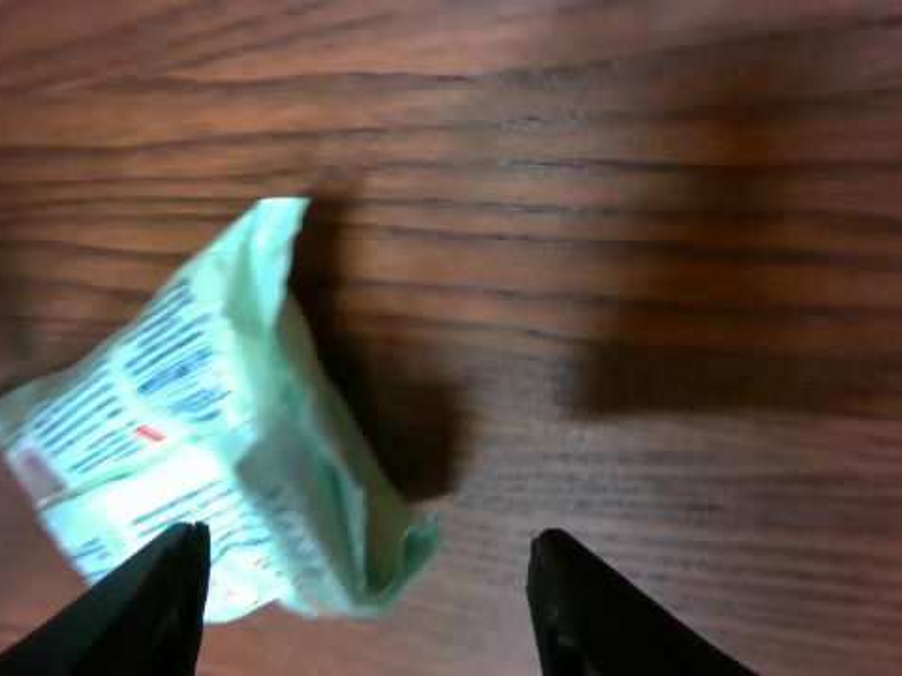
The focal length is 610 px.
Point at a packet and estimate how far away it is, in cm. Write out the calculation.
Position in the image: (192, 429)
Edges: (141, 313), (346, 613)
Span in pixels = sqrt((346 - 141)^2 + (613 - 313)^2) = 363 px
True span: about 6.5 cm
Depth = focal length * true span / span in pixels = 610 * 6.5 / 363 = 10.9 cm
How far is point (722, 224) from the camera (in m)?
0.092
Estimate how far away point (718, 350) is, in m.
0.099
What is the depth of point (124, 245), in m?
0.135
